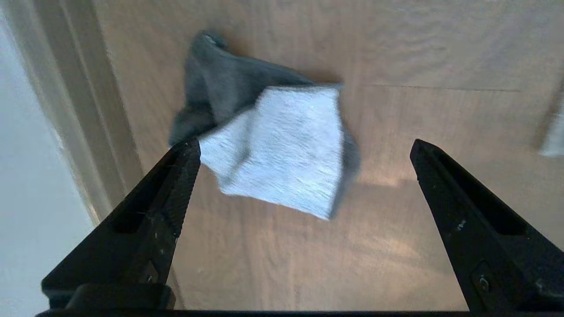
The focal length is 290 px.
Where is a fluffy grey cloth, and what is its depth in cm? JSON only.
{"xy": [259, 115], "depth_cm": 25.1}
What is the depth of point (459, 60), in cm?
22.5
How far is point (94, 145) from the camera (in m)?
0.279
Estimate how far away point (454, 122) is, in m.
0.250
